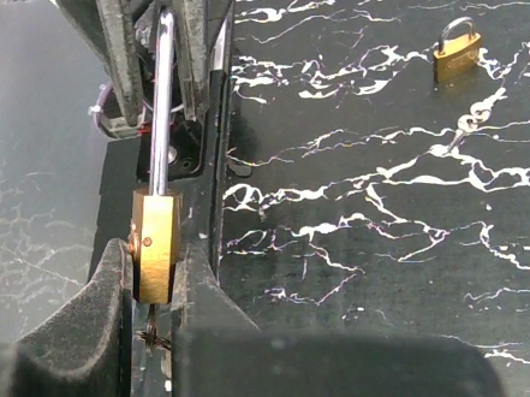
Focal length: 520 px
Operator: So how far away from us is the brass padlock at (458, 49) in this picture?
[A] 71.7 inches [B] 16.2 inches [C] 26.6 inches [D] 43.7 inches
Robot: [B] 16.2 inches
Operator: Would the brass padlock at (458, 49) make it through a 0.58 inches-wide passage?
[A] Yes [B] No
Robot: [B] No
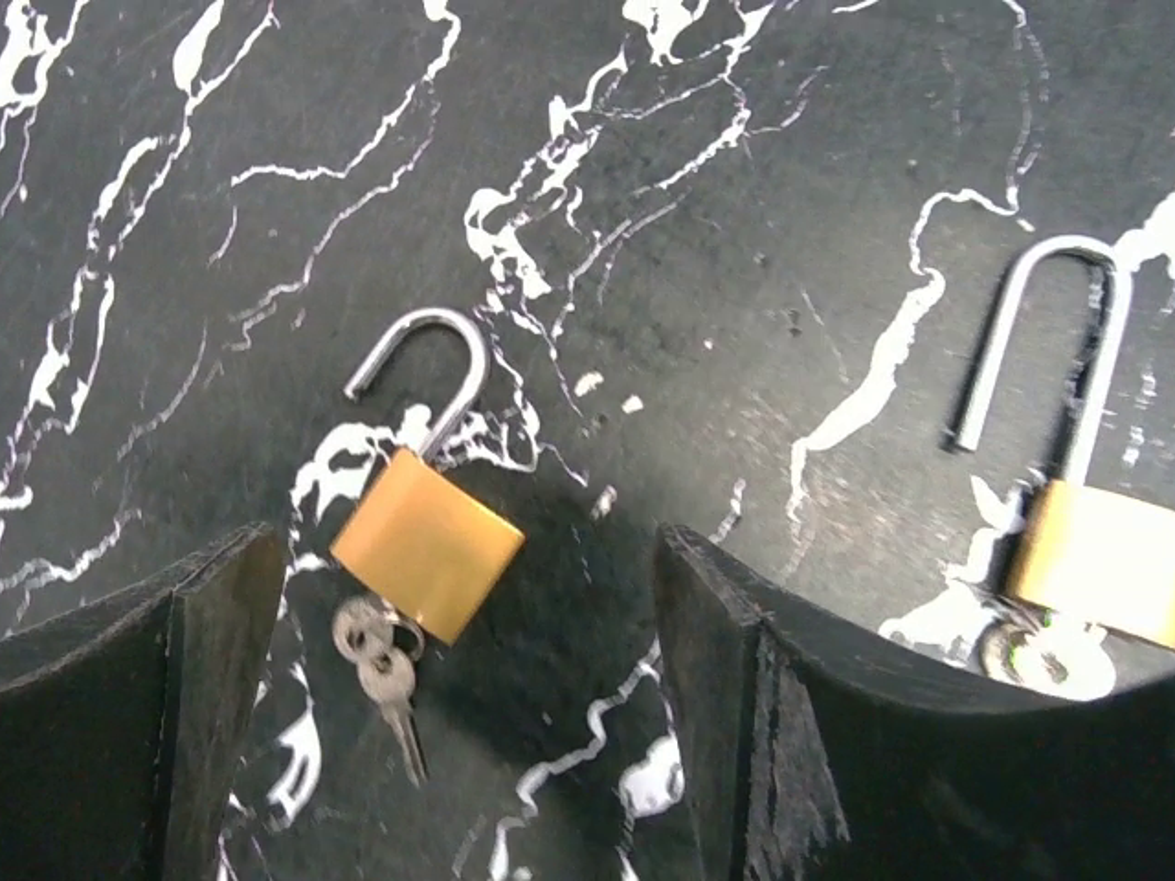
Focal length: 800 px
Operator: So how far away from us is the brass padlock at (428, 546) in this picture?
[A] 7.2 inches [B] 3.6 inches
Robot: [A] 7.2 inches
